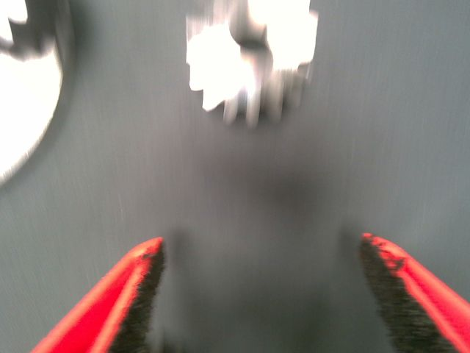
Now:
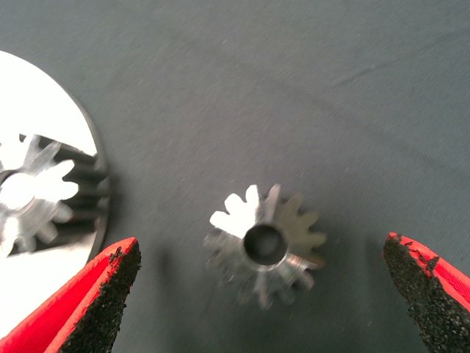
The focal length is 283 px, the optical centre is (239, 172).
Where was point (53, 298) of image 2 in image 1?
on the gripper
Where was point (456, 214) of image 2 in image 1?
[438, 53]
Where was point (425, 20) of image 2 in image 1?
out of view
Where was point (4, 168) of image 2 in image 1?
out of view
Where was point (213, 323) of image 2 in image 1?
[191, 172]
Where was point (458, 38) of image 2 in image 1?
out of view
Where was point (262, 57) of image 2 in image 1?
out of view
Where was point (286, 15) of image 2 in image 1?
out of view
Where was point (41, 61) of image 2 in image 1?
out of view
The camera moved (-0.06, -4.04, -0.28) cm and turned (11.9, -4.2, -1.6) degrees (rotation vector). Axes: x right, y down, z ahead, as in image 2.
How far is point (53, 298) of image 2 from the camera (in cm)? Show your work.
Same point in image 1: it moves with the camera, so can't triangulate
Depth ≈ 6.5 cm
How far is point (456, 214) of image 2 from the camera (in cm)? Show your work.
Same point in image 1: (438, 53)
Lens distortion: small
Without the rotation = (438, 53) rotated by (-11.9, 4.2, 1.6) degrees = (459, 119)
Parallax in y = 119 − 214 = -95 px
Pixels from centre = 119 − 172 = -53 px
Depth = (focal length × move down − pixels from centre × move ahead) ÷ parallax = (283 × (-4.04) − (-53) × (-0.28)) ÷ (-95) = (-1143.32 − 14.84) ÷ (-95) = -1158.16 ÷ (-95) = 12.2 cm
